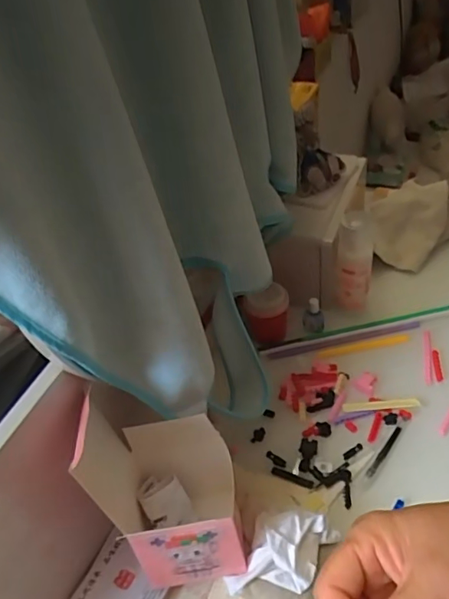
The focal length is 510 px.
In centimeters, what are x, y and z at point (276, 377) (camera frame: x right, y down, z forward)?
(7.0, 10.4, 66.6)

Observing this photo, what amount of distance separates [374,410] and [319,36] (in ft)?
2.58

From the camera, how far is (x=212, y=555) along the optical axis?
43.5cm

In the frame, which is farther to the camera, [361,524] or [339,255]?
[339,255]

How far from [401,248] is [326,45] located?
51.3 cm

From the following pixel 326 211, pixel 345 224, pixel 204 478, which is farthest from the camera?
pixel 326 211

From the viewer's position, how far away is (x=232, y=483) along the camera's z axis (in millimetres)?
523

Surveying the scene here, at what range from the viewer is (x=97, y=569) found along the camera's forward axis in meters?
0.48

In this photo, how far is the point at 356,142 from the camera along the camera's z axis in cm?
155.4

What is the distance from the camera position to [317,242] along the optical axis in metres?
0.69

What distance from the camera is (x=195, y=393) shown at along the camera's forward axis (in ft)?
1.55

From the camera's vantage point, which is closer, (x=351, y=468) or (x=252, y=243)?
(x=252, y=243)

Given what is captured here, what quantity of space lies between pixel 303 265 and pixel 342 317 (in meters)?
0.11

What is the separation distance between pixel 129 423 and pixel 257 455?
17.4 cm

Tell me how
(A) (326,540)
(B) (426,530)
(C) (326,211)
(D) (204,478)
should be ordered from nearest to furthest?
(B) (426,530), (A) (326,540), (D) (204,478), (C) (326,211)

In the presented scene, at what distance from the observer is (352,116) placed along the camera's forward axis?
1.42 meters

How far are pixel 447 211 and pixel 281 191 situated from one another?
32.9 centimetres

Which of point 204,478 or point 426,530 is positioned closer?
point 426,530

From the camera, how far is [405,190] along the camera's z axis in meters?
0.81

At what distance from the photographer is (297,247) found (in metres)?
0.69

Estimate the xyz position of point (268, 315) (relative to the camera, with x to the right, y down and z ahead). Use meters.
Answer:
(0.059, 0.022, 0.671)

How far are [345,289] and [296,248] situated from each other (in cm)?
9.3

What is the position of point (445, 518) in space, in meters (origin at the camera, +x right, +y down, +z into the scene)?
(0.109, 0.108, 0.240)
